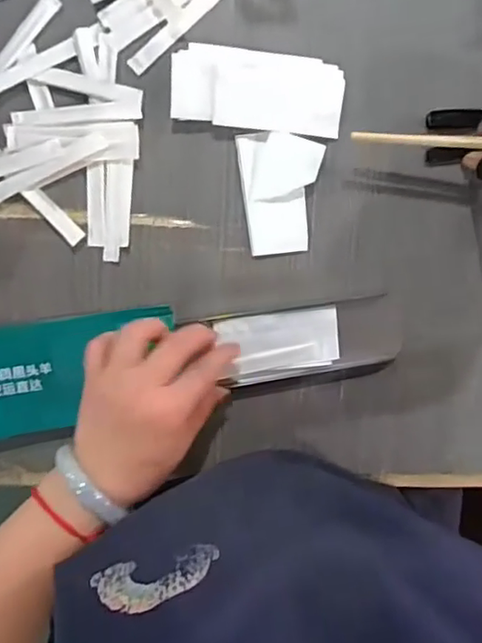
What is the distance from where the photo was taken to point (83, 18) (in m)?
0.42

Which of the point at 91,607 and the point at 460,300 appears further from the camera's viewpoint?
the point at 460,300

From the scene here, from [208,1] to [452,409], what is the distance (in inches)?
14.46

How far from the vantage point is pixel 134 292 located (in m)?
0.45

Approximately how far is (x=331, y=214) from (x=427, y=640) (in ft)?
0.99

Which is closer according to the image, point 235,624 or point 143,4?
point 235,624

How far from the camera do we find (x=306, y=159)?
437 mm

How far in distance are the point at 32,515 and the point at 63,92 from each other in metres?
0.29

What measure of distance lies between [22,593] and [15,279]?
0.705 feet

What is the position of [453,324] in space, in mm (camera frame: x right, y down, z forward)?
(173, 3, 466)

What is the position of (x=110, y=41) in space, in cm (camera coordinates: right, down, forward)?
(-9.3, -20.2, 42.3)

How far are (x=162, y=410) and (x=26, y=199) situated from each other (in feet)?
0.61

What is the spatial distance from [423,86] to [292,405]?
26.9cm

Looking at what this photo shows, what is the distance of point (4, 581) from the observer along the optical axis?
36.5cm

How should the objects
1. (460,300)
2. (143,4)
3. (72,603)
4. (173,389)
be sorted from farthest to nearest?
(460,300) > (143,4) > (173,389) > (72,603)

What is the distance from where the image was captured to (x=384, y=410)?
0.47 m

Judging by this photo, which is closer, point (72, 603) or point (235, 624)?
point (235, 624)

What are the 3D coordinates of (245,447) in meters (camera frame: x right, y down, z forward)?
(0.004, 0.100, 0.463)

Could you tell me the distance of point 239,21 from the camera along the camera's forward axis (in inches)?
16.93

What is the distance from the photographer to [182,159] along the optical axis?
44.0 centimetres

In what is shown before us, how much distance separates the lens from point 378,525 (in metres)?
0.31

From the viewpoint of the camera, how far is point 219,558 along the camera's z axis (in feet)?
1.00

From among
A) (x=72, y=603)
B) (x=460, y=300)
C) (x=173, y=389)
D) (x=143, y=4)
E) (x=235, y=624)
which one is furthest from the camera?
(x=460, y=300)
